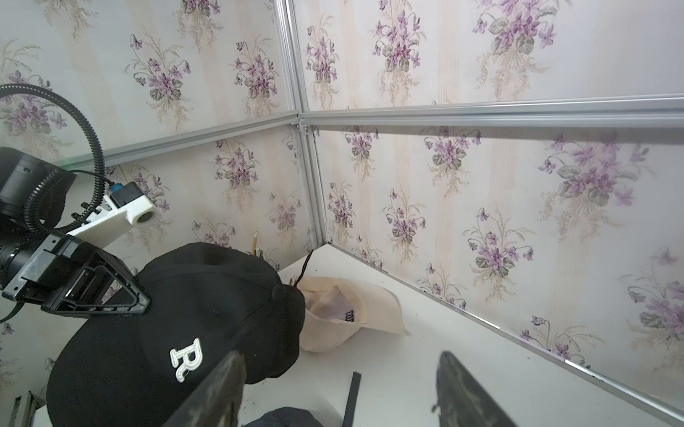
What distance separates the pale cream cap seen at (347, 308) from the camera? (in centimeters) About 63.6cm from the camera.
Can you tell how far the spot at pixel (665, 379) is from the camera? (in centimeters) Maybe 43.1cm.
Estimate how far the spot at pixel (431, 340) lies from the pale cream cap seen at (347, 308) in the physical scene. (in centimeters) About 18.1cm apart.
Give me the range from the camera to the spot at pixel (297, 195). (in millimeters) About 894mm.
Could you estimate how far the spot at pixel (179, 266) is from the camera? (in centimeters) That's 32.8cm.
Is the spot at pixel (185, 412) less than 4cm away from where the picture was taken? Nope
